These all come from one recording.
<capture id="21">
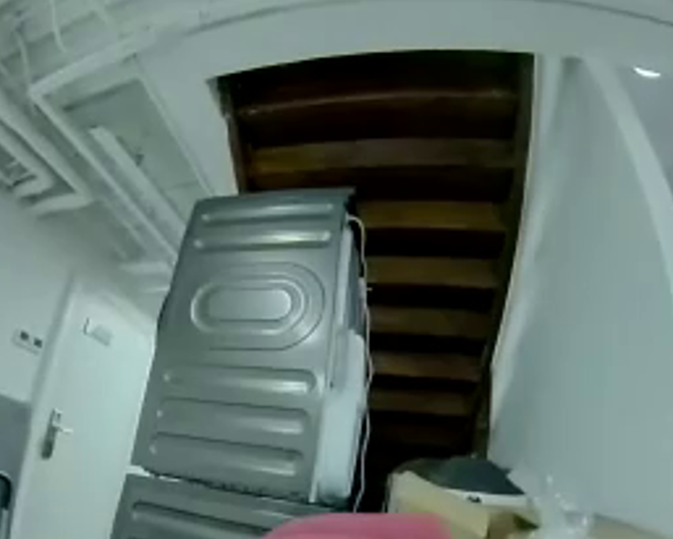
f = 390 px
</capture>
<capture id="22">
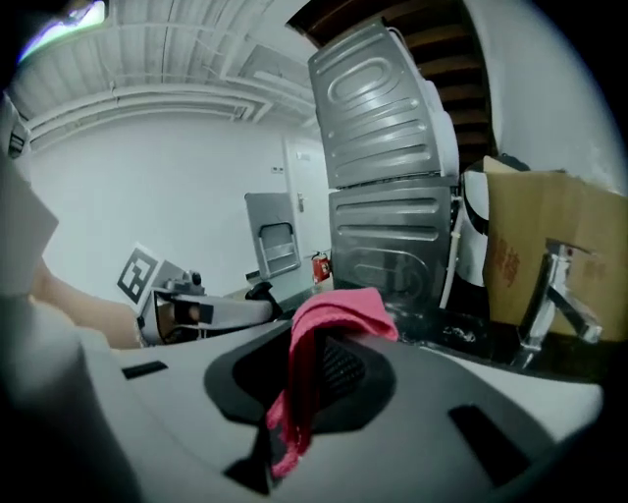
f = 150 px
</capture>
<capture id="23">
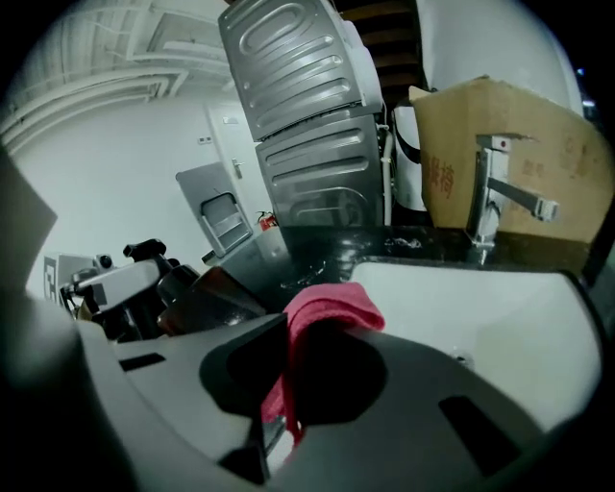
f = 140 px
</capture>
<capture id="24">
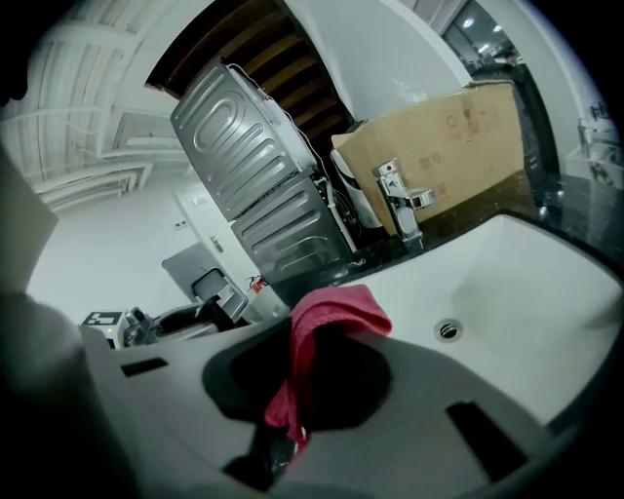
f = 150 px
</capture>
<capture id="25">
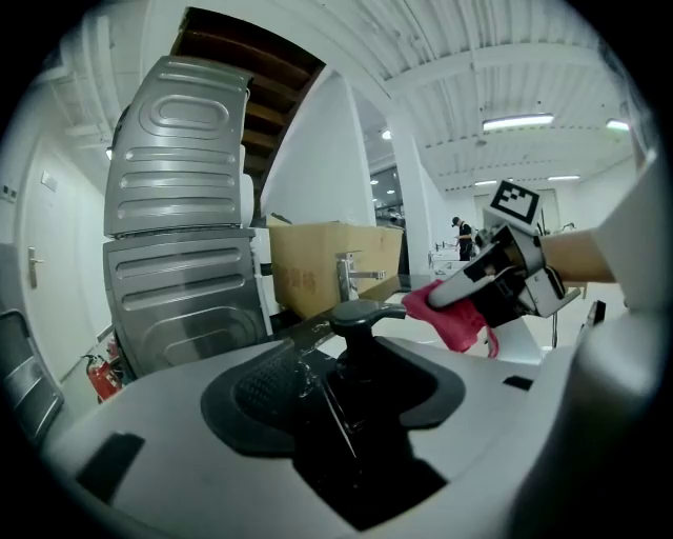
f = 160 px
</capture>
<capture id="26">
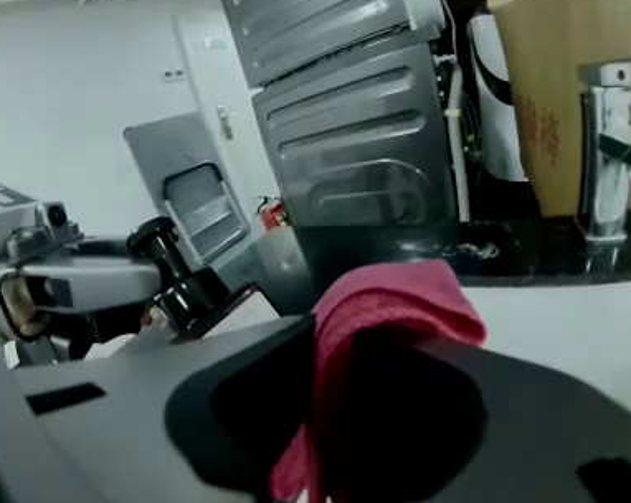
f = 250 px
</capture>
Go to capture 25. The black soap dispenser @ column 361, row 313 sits 9 centimetres from the camera.
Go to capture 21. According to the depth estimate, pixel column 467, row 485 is 119 centimetres from the camera.
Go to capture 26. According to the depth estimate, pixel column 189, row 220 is 171 centimetres from the camera.
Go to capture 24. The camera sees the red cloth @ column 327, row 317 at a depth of 8 centimetres.
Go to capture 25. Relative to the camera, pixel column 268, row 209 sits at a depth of 198 centimetres.
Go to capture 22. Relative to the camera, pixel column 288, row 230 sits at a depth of 201 centimetres.
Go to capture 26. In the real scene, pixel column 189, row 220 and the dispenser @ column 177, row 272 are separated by 177 centimetres, point to point.
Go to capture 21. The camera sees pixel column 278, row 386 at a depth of 87 centimetres.
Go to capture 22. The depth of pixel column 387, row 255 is 54 centimetres.
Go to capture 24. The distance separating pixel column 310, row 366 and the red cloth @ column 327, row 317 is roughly 4 centimetres.
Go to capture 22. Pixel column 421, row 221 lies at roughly 42 centimetres from the camera.
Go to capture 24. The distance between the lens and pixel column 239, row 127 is 52 centimetres.
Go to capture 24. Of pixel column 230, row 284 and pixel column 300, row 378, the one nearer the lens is pixel column 300, row 378.
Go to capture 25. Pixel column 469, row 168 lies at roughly 304 centimetres from the camera.
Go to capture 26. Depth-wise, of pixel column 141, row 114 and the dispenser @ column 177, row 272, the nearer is the dispenser @ column 177, row 272.
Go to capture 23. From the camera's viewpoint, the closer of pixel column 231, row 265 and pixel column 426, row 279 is pixel column 426, row 279.
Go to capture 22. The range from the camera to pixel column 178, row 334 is 12 centimetres.
